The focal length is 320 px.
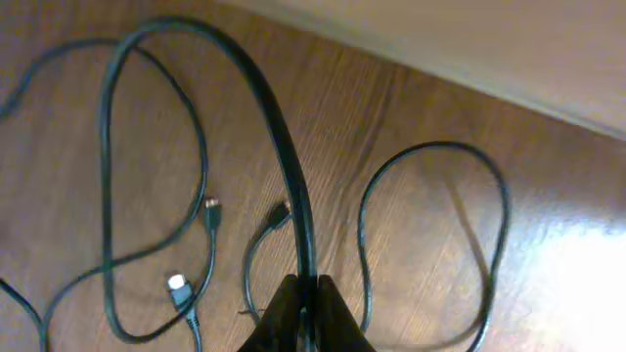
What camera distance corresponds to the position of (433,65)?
29.0cm

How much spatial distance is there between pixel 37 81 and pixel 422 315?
47.3 centimetres

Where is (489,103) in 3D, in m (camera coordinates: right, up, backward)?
(0.164, 0.066, -0.288)

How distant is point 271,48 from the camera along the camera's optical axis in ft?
1.036

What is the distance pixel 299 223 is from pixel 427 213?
0.747 feet

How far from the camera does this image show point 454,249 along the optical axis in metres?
0.289

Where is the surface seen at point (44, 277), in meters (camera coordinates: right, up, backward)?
(-0.290, -0.111, -0.343)

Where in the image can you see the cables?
(429, 147)

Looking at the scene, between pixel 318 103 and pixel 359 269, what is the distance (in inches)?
6.44

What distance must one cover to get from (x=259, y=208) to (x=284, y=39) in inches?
6.67

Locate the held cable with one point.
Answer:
(279,127)

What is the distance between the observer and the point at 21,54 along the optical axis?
354 mm

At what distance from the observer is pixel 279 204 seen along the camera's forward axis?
311 mm

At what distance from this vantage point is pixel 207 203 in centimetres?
31.9

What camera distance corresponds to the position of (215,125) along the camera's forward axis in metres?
0.321

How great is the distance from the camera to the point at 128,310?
0.329 metres

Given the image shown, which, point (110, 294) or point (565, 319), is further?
point (110, 294)

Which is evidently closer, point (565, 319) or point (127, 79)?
point (565, 319)
